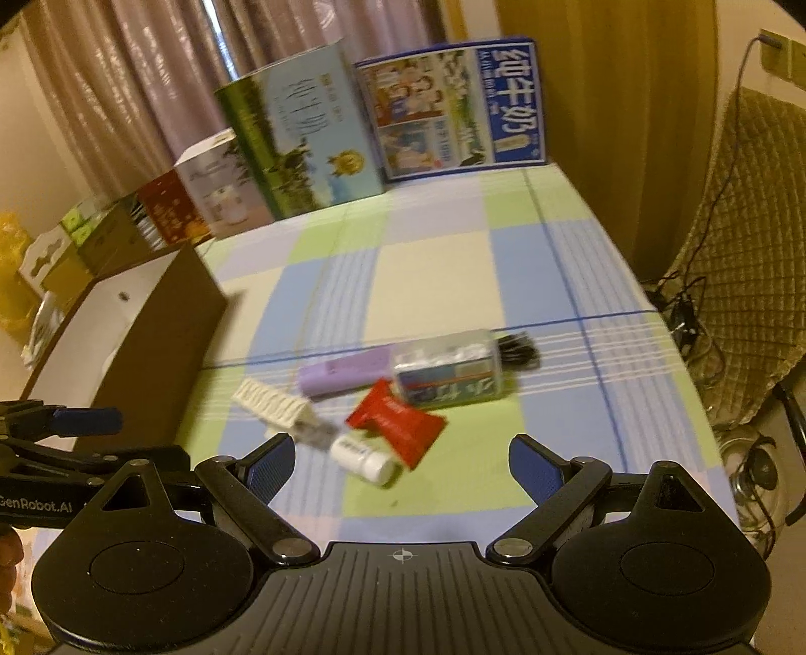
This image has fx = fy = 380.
How far is the white bottle at x=362, y=460 from the red sachet at x=409, y=431? [cm] A rough figure will do. Just the number.
=> 4
Measured side to side, is the white bottle at x=362, y=460 larger than 1 cm? True or false?
=> true
